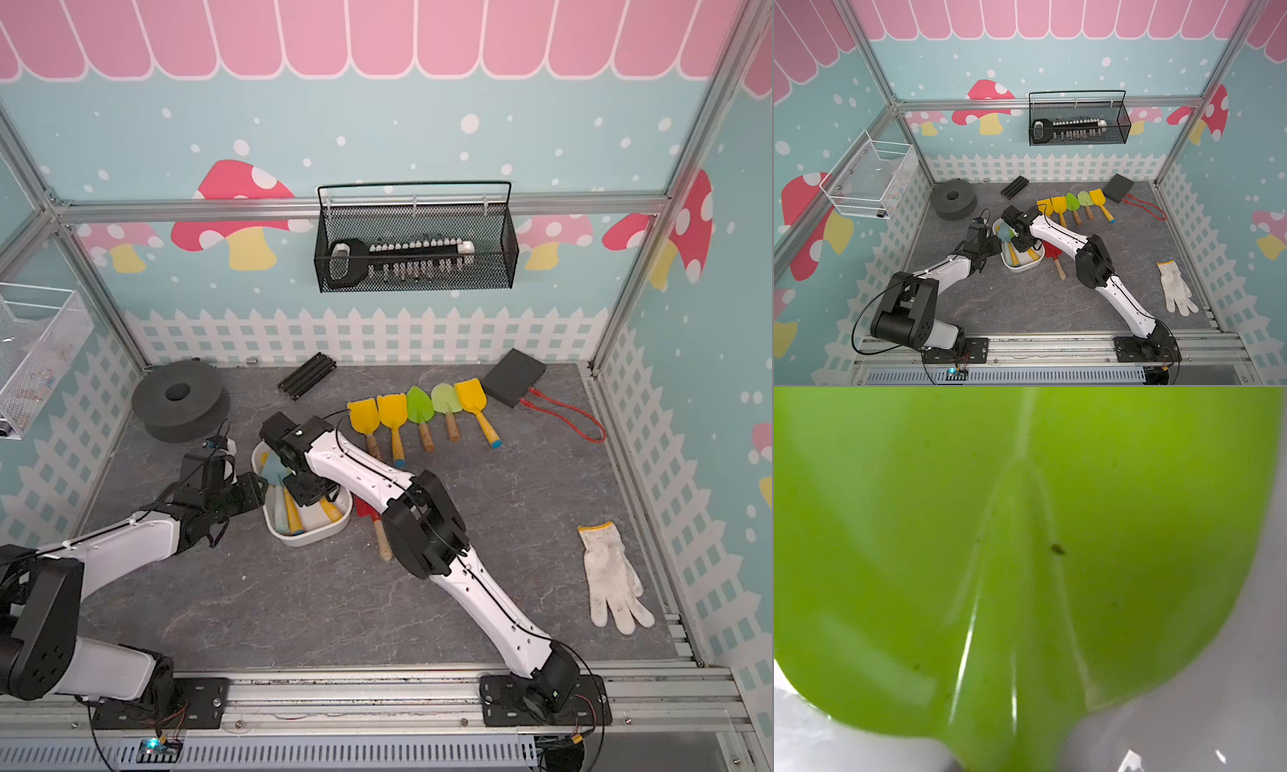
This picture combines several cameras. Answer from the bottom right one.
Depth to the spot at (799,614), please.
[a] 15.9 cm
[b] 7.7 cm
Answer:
[b] 7.7 cm
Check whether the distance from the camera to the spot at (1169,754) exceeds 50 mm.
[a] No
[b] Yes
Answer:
[b] Yes
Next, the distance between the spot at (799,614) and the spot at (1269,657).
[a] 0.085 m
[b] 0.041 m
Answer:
[a] 0.085 m
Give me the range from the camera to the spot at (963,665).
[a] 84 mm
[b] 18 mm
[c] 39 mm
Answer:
[a] 84 mm
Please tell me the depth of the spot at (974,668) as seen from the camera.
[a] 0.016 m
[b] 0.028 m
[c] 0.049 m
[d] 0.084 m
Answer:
[d] 0.084 m
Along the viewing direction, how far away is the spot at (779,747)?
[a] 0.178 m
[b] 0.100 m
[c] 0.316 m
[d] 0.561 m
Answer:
[b] 0.100 m
